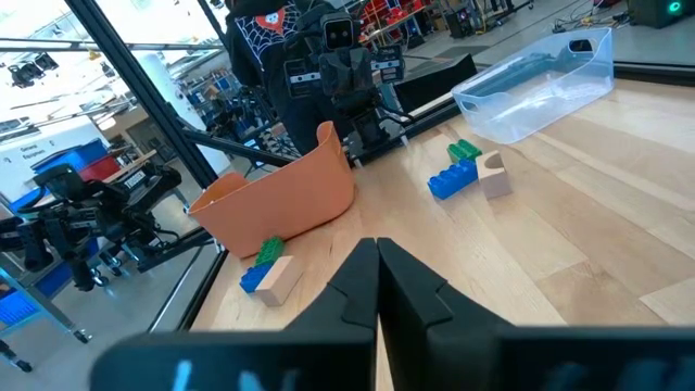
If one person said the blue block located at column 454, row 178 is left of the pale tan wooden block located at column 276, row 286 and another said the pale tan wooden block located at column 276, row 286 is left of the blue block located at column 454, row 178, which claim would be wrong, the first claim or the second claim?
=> The first claim
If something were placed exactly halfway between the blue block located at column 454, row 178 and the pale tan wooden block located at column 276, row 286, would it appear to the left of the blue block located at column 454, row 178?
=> Yes
